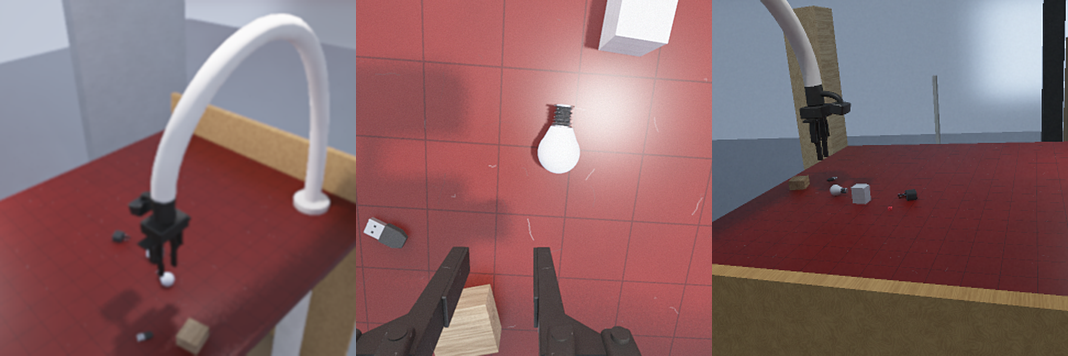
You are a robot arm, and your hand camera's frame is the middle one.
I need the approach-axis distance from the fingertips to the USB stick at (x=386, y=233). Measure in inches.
About 3 in
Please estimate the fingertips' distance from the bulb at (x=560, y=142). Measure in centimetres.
About 8 cm
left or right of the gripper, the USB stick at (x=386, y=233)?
Left
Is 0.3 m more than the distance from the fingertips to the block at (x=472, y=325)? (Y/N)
Y
